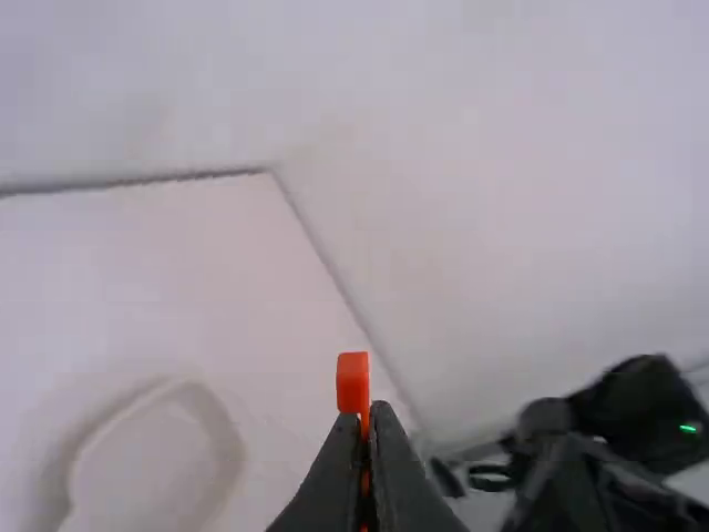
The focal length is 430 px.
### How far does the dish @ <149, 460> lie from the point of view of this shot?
43.5 cm

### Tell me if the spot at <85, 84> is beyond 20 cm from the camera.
yes

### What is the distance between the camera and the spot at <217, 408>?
50.6 cm

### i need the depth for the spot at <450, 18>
72.2 cm

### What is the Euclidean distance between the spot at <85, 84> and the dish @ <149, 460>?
36.1 cm

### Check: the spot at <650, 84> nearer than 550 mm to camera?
no

